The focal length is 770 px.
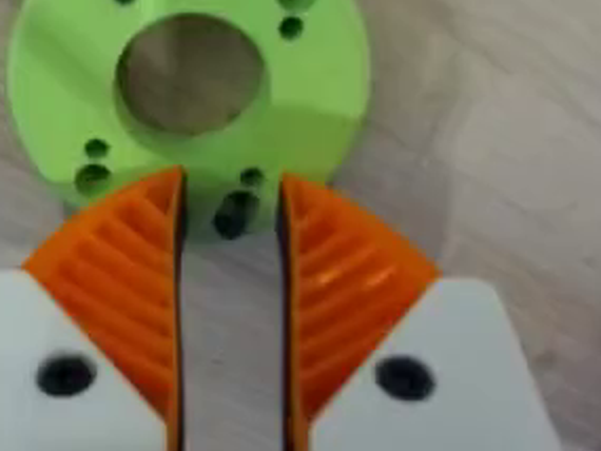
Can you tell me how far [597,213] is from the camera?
0.803ft

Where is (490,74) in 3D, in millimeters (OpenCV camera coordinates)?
(52, -42, 219)

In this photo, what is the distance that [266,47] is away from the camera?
18.4 centimetres

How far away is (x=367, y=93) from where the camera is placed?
196mm

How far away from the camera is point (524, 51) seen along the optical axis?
218 mm

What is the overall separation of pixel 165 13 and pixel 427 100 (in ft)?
0.265

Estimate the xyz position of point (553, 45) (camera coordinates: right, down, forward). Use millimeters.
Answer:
(69, -50, 219)

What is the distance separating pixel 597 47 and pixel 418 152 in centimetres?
5.6

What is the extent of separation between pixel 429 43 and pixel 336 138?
4.0cm

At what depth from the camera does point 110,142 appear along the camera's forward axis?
18.8 centimetres

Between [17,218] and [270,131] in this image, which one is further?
[17,218]

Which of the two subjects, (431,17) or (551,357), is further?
(551,357)

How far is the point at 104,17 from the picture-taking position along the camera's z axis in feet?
0.573

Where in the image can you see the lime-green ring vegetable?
[190, 64]

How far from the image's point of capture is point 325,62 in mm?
189

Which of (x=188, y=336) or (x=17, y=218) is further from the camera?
(x=188, y=336)

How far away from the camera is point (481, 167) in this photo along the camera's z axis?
0.760ft

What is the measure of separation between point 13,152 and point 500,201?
0.142 meters
